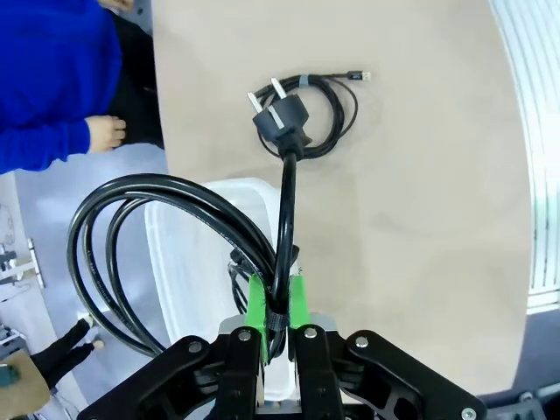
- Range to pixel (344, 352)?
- The camera sees pixel (344, 352) at a depth of 10.1 centimeters.
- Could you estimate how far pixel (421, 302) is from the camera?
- Pixel (421, 302) has a depth from the camera of 44.6 centimeters.
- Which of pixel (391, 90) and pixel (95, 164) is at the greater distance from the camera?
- Ranking pixel (391, 90) and pixel (95, 164) by depth, the farther comes out as pixel (95, 164).
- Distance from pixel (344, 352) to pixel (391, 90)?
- The straight-line distance between pixel (391, 90) and pixel (344, 352) is 40.5 centimeters.
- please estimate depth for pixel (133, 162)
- Pixel (133, 162) appears at a camera distance of 170.8 centimeters.
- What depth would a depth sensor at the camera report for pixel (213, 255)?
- Pixel (213, 255) sits 54.3 centimeters from the camera.
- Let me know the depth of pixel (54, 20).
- The distance between the lens and pixel (54, 20) is 40.9 centimeters.
